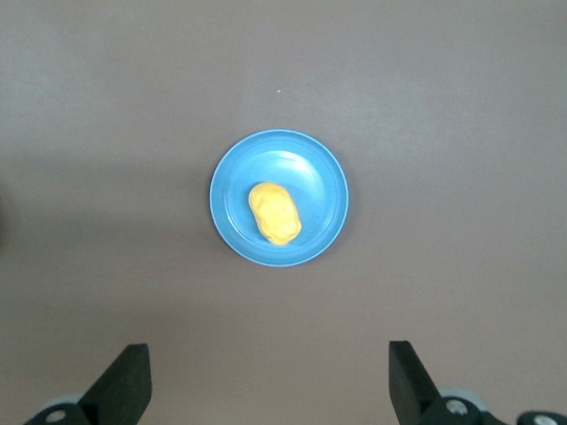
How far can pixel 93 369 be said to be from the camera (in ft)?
2.14

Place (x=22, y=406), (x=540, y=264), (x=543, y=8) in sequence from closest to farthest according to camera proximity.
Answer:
(x=543, y=8)
(x=540, y=264)
(x=22, y=406)

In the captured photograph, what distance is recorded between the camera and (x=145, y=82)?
22.84 inches

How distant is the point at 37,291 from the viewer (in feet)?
2.08

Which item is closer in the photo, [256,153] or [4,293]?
[256,153]

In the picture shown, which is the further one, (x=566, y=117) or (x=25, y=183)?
(x=25, y=183)

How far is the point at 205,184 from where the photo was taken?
60.2cm

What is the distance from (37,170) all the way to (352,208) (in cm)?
46.8

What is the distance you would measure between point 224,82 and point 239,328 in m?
0.37

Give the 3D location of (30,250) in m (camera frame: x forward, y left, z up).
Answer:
(0.625, 0.382, -0.057)

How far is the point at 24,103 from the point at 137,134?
16.8 cm

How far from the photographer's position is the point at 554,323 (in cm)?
62.1

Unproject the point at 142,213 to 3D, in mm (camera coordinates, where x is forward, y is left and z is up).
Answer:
(611, 210, -1)

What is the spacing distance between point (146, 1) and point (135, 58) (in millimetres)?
79

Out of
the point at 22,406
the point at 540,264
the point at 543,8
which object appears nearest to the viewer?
the point at 543,8

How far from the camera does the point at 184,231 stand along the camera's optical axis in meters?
0.61

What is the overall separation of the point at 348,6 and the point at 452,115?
214 millimetres

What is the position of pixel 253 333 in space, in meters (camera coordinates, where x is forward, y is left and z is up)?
(0.636, 0.046, -0.187)

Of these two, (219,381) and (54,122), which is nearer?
(54,122)

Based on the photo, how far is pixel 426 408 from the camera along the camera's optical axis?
0.11 metres

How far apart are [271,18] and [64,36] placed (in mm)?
294

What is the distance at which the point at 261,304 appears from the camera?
0.63m

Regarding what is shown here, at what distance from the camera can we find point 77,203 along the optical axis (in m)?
0.61
